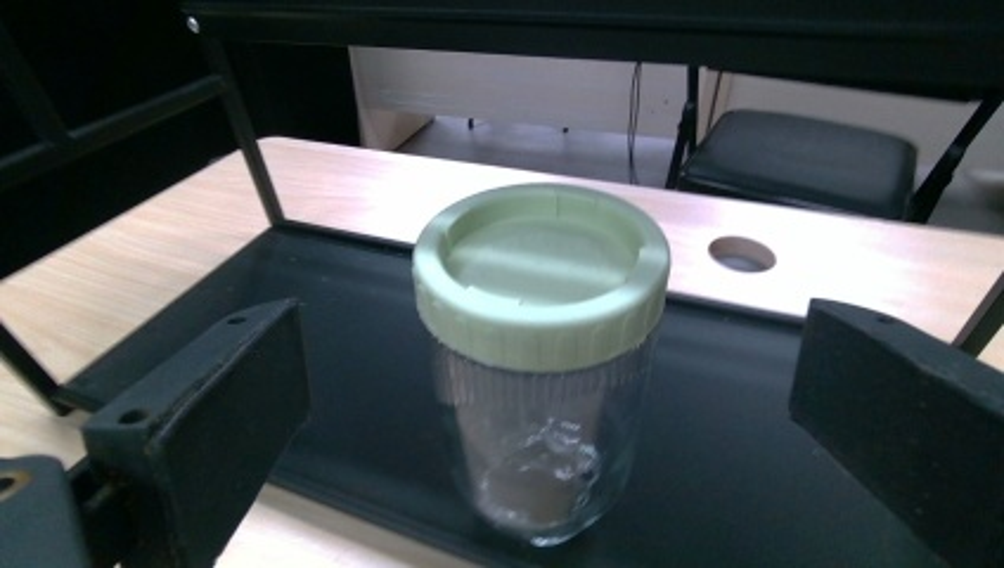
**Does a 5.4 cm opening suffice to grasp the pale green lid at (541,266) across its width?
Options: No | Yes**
No

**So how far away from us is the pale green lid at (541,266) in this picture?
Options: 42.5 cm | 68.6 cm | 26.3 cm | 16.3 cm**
16.3 cm

